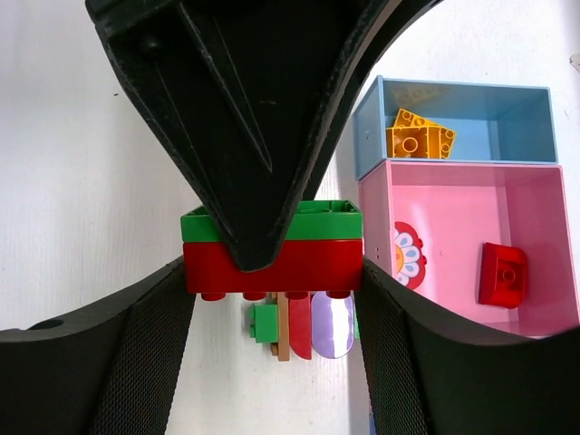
Where along the depth axis is pixel <239, 223>, counting from the camera?
=> I'd estimate 11.3 centimetres.
Give me the range from the camera to pixel <263, 293>.
=> 13.1 centimetres or so.
How do pixel <347, 107> and pixel <256, 383> compare, which is closer to the camera?
=> Pixel <347, 107> is closest.
Give an estimate of the distance between pixel <292, 225> and pixel <506, 120>.
=> ~35.7 centimetres
From the camera, how far is pixel <506, 120>?
=> It's 37.4 centimetres away.
